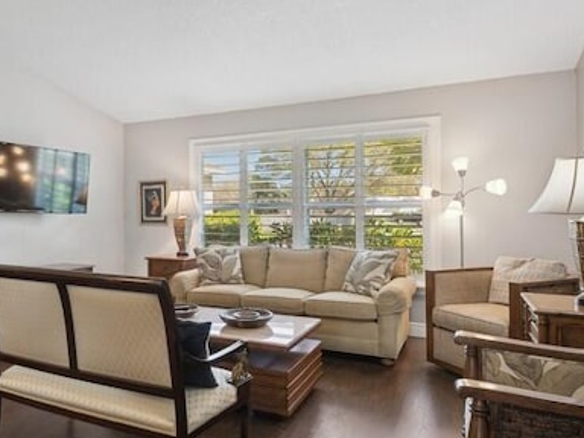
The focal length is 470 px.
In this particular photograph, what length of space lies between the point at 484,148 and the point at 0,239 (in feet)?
15.7

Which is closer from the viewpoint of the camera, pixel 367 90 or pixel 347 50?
pixel 347 50

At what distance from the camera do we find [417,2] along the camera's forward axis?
11.7ft

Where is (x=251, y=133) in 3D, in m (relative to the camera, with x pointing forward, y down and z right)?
(5.58, -1.01, -0.50)

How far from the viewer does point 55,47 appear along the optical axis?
4.33 m

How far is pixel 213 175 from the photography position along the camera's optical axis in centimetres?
581

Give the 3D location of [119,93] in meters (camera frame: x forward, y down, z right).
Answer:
(5.30, -1.46, -2.01)

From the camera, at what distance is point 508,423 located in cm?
157

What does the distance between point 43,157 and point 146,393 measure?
3.66 m

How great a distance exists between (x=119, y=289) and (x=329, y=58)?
3244 millimetres

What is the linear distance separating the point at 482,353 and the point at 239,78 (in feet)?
11.8

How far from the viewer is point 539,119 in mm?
4598

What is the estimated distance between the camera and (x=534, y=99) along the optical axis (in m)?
4.61

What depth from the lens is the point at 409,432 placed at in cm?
279

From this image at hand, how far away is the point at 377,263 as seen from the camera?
4.40 m

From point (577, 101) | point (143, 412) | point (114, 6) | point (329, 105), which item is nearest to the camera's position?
point (143, 412)

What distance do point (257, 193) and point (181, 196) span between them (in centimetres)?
90

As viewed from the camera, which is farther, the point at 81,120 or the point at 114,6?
the point at 81,120

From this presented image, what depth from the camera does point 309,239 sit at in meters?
5.41

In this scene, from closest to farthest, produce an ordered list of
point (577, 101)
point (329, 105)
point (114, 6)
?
point (114, 6), point (577, 101), point (329, 105)

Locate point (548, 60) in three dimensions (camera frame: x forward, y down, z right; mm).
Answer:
(4373, -1335, 2115)

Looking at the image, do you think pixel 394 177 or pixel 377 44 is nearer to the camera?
pixel 377 44

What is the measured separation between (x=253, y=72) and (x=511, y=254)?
2.96 meters
